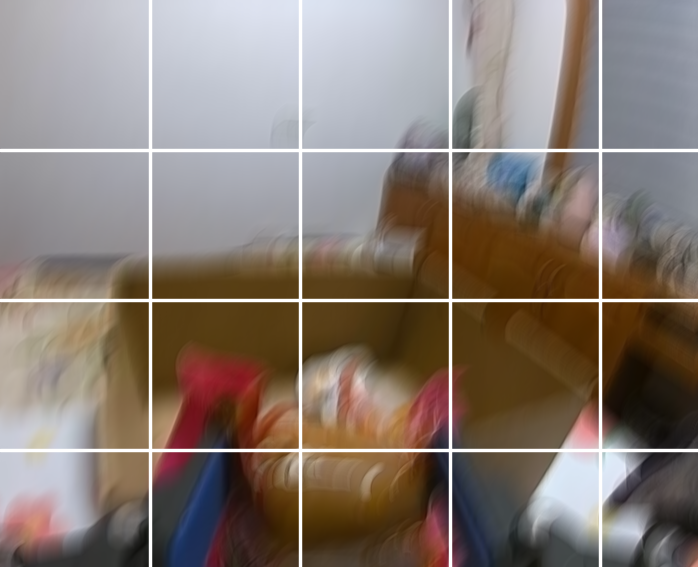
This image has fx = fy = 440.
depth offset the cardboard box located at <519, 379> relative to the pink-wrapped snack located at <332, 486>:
22.6 cm
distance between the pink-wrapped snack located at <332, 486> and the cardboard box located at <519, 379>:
26.6 cm
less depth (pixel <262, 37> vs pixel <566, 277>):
pixel <566, 277>
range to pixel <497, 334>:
35.1 cm
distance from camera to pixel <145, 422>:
30.6 cm
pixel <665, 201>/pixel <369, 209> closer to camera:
pixel <665, 201>
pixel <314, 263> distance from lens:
39.0 cm
